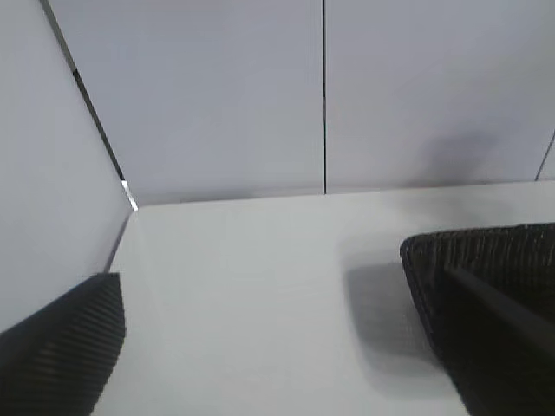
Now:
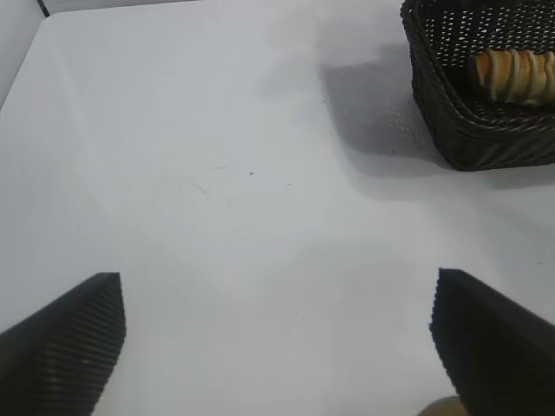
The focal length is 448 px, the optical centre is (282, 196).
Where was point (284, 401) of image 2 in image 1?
out of view
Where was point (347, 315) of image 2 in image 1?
out of view
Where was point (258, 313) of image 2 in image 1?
out of view
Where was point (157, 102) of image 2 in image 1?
[208, 223]
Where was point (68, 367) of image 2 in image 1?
on the gripper
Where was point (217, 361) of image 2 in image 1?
out of view
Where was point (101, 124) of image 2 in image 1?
[164, 241]
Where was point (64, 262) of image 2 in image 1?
[134, 363]
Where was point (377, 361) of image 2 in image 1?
out of view
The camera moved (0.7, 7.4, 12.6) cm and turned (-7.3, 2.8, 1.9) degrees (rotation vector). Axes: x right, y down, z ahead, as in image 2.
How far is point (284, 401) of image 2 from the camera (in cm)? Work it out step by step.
Same point in image 1: out of view, so can't triangulate
Depth by eye ≈ 34.6 cm
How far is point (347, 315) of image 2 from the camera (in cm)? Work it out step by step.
Same point in image 1: out of view, so can't triangulate
Depth by eye ≈ 38.3 cm
